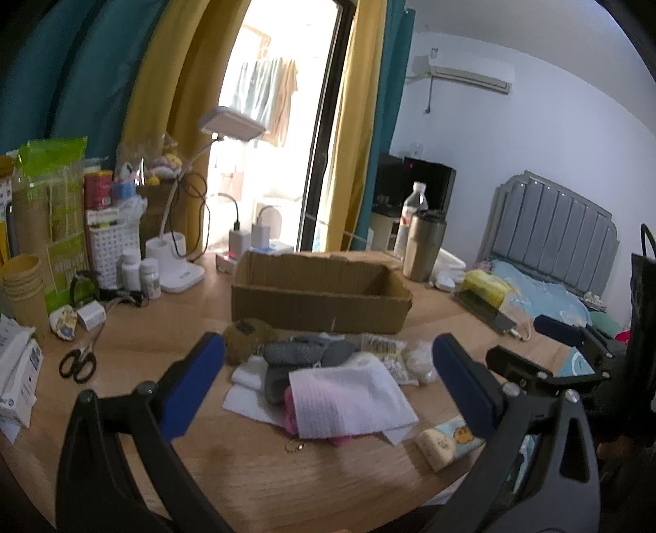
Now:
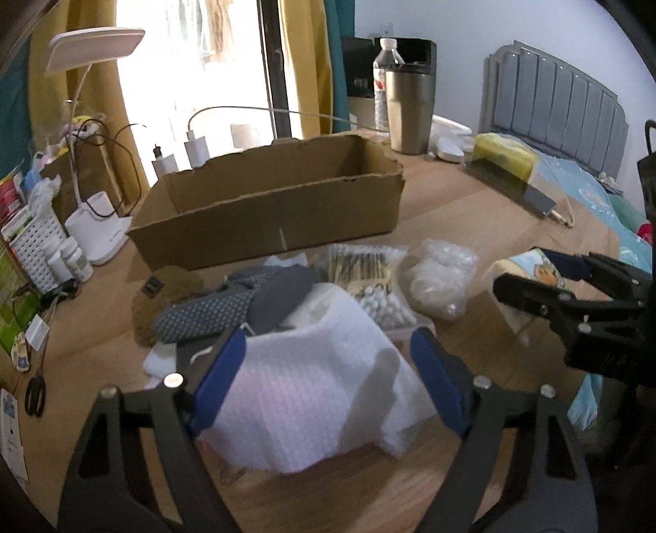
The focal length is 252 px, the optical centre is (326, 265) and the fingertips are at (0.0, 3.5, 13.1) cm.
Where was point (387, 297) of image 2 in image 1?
[395, 363]
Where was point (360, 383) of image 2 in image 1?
[381, 398]
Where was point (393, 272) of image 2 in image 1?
[399, 352]
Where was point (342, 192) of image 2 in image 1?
[375, 305]
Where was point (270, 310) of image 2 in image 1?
[333, 358]
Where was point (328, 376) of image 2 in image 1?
[367, 392]
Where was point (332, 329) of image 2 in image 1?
[372, 370]
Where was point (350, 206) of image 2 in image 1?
[379, 313]
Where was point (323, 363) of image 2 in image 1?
[365, 385]
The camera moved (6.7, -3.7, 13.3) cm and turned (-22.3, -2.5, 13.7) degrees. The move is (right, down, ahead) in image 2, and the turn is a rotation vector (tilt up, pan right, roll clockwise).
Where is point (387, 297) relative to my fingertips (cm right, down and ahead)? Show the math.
In image 1: (395, 363)
Lens distortion: too large to triangulate
Depth ≈ 15.0 cm
Right of the camera ≈ 3.8 cm
Down from the camera ≈ 1.9 cm
Offset = (right, down, depth) − fingertips = (3.8, 1.9, 15.0) − (0.0, 3.5, 13.1) = (3.8, -1.6, 1.9) cm
Between the fingers? no
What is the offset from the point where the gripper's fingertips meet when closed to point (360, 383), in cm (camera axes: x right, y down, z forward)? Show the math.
In image 1: (381, 398)
Lens distortion: too large to triangulate
Depth ≈ 11.8 cm
Right of the camera ≈ 1.7 cm
Down from the camera ≈ 6.1 cm
Offset = (right, down, depth) − fingertips = (1.7, 6.1, 11.8) − (0.0, 3.5, 13.1) = (1.7, 2.6, -1.3) cm
Between the fingers? no
